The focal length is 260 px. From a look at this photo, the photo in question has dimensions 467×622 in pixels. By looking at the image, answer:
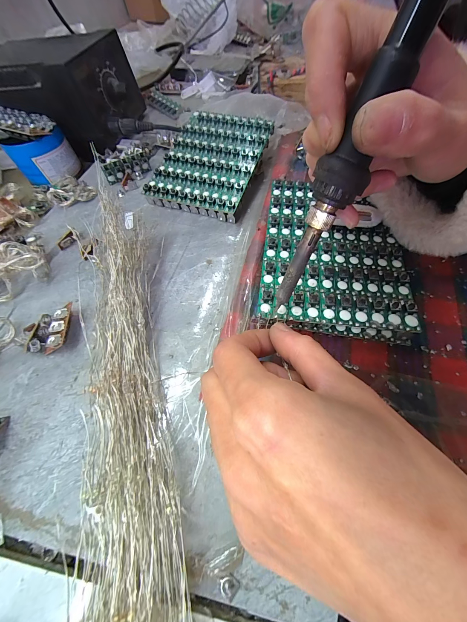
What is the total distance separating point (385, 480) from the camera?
6.8 centimetres

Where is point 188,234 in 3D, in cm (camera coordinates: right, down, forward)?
(-4.0, -7.2, 23.5)

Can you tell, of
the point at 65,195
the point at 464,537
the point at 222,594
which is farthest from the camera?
the point at 65,195

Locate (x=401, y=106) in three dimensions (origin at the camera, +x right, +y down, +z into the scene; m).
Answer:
(0.057, -0.070, 0.079)

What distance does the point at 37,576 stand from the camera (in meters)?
0.131

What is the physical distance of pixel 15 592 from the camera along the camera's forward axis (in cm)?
12.9

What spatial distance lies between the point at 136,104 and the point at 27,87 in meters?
0.110

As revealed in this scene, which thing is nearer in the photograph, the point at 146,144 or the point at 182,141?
the point at 182,141

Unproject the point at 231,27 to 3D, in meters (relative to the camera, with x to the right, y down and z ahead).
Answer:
(-0.002, -0.524, 0.443)

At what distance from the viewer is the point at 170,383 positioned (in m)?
0.172

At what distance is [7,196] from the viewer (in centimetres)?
26.4

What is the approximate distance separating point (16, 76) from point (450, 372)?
44.4 centimetres

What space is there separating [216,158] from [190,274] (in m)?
0.130

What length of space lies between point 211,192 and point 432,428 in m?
0.241

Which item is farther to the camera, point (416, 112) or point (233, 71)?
point (233, 71)

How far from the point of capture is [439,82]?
91mm

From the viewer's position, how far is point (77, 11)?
1.721ft

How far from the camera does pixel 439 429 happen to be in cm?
14.4

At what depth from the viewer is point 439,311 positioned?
0.178 metres

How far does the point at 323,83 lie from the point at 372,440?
121 millimetres

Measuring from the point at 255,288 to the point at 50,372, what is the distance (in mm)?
148

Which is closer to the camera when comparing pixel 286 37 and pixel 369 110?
pixel 369 110

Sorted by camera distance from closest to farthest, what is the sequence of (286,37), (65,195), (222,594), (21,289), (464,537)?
(464,537) → (222,594) → (21,289) → (65,195) → (286,37)
